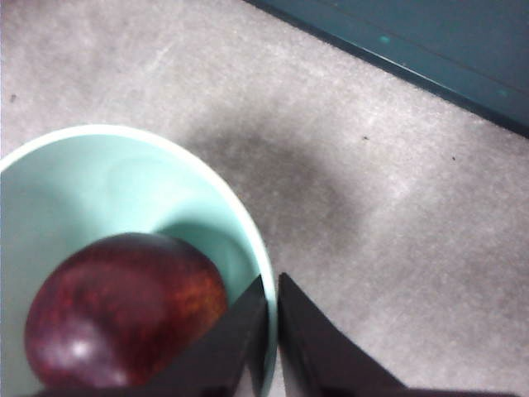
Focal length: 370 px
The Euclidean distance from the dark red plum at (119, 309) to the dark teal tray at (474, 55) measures 15.4 cm.
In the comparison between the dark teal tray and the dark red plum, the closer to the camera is the dark red plum.
